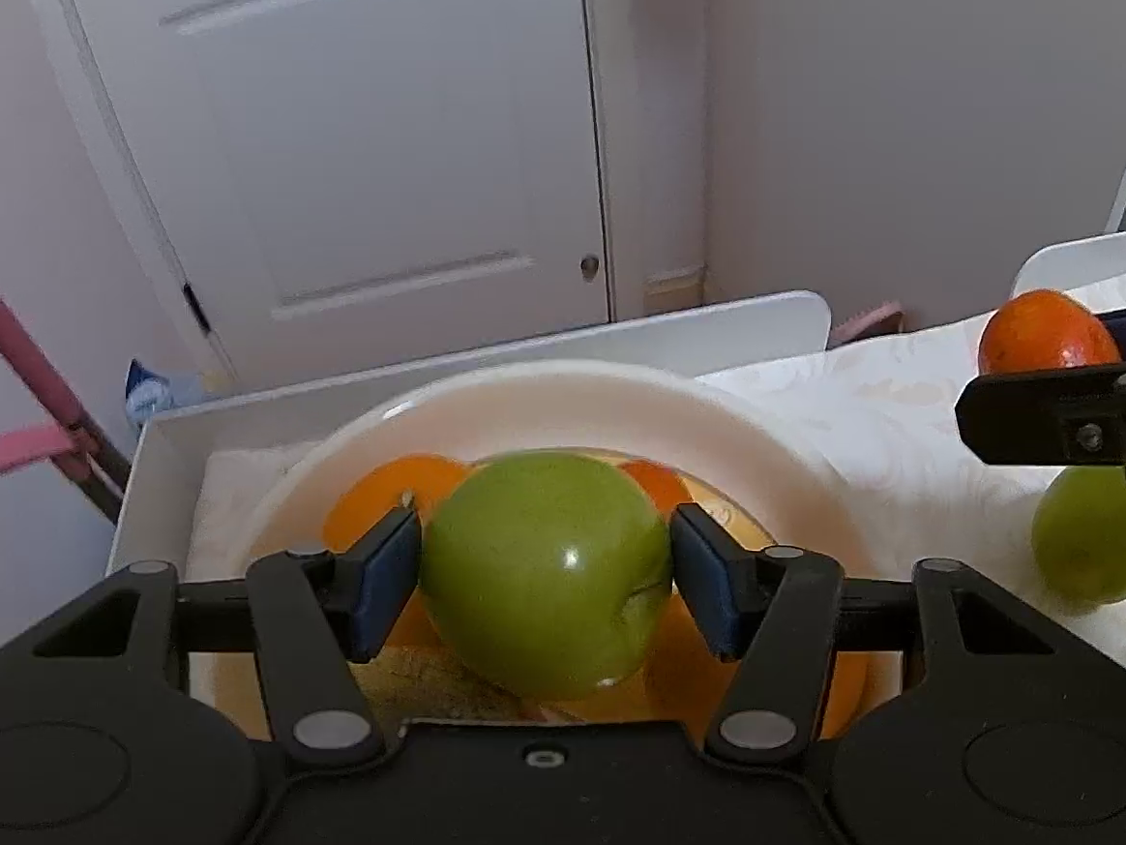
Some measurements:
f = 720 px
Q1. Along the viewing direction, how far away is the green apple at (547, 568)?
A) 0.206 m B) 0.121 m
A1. B)

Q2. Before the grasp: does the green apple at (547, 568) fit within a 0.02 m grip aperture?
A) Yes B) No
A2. B)

